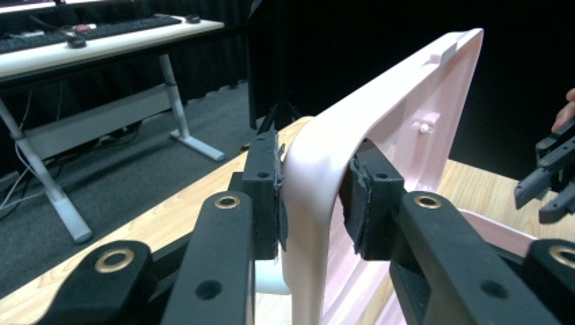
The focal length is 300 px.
The 3D distance between the surface at column 170, row 117 and the surface at column 429, row 209 comes to 7.7 ft.
From the camera's viewpoint, the closer of the surface at column 551, row 226 and the surface at column 396, row 23 is the surface at column 551, row 226.
The surface at column 170, row 117 sits 7.3 ft from the camera.
The straight-line distance between the surface at column 200, row 38 and the surface at column 551, row 226 is 4.1 ft.
The straight-line distance between the surface at column 396, row 23 and the surface at column 68, row 248 is 5.2 ft.
Along the camera's viewing axis, the surface at column 68, row 248 is 4.1 ft out.
In this image, the depth of the surface at column 200, row 38 is roughly 4.0 ft.
Of the two, the surface at column 102, row 182 and the surface at column 429, row 209, the farther is the surface at column 102, row 182.
